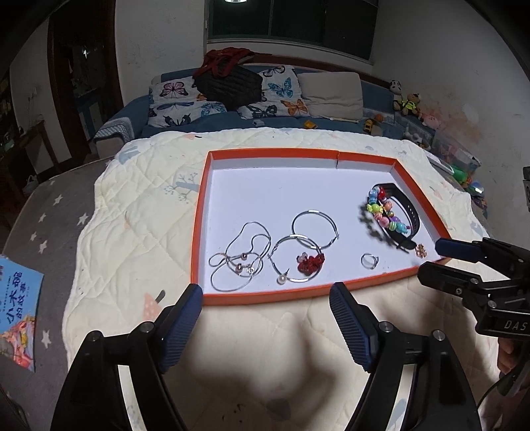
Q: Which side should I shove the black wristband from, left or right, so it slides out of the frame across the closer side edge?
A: Left.
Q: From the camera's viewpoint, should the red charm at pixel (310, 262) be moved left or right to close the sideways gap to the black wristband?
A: Right.
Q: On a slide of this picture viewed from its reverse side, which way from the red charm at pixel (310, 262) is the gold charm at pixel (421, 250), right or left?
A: Left.
